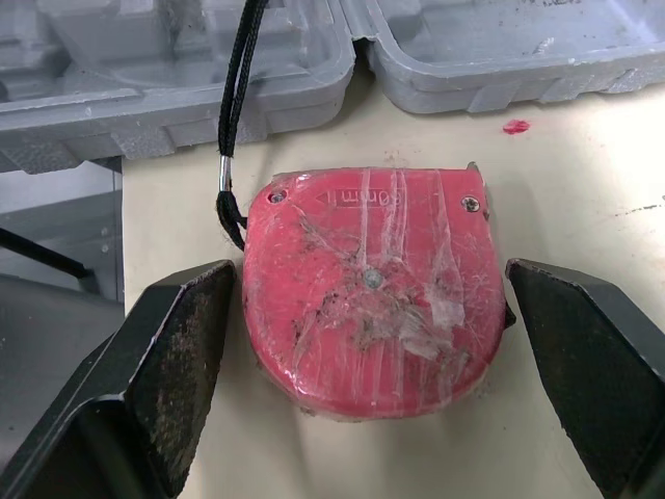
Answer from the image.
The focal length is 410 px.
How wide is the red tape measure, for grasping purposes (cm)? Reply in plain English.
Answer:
I'd say 5.5 centimeters.
